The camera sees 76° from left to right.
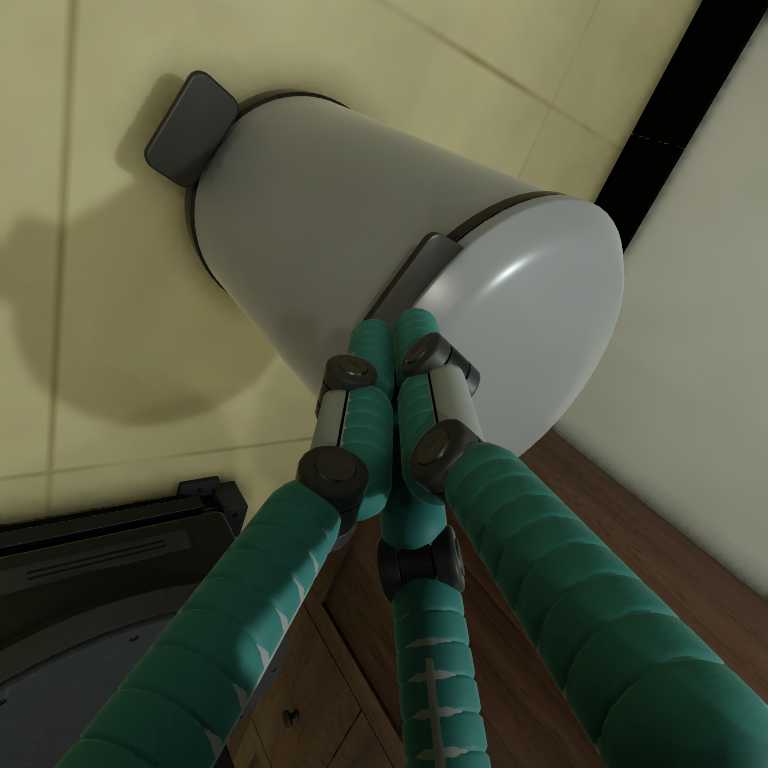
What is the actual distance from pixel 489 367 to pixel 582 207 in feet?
0.373

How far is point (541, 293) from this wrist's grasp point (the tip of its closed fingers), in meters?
0.160

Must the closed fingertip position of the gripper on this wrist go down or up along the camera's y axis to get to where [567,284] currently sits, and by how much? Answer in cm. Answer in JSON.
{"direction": "up", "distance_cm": 5.2}

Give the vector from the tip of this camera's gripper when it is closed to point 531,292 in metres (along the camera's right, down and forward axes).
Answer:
(0.082, -0.045, 0.121)

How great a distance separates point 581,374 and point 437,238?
190mm

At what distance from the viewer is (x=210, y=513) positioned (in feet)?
2.242

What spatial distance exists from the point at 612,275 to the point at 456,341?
140 mm

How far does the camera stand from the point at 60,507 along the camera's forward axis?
63.6 centimetres

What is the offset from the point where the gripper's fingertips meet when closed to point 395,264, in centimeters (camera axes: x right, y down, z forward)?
(0.2, -6.2, 12.3)

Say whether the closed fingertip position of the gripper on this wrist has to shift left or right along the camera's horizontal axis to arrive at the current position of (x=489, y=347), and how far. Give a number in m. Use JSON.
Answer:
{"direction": "right", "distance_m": 0.058}

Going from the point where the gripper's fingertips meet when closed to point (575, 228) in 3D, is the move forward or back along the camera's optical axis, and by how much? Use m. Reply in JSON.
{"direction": "forward", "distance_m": 0.126}

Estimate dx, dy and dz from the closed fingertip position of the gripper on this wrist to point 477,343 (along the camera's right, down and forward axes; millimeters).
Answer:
(50, -14, 118)

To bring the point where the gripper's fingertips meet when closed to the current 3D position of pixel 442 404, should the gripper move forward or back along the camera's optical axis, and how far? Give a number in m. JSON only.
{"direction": "back", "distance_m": 0.055}

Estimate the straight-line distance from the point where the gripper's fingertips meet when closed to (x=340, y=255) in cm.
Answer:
17.4

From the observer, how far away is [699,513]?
0.821 metres

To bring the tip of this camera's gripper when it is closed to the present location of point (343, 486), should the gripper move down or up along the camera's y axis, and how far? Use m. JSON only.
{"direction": "down", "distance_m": 0.029}

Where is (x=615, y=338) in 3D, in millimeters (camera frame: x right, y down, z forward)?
(433, -85, 915)

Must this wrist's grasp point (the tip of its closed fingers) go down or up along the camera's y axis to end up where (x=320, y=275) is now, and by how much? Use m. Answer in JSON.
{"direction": "up", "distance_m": 0.064}

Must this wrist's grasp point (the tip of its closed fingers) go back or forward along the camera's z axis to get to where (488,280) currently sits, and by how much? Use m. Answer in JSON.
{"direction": "forward", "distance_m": 0.103}

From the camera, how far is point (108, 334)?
54.4 centimetres
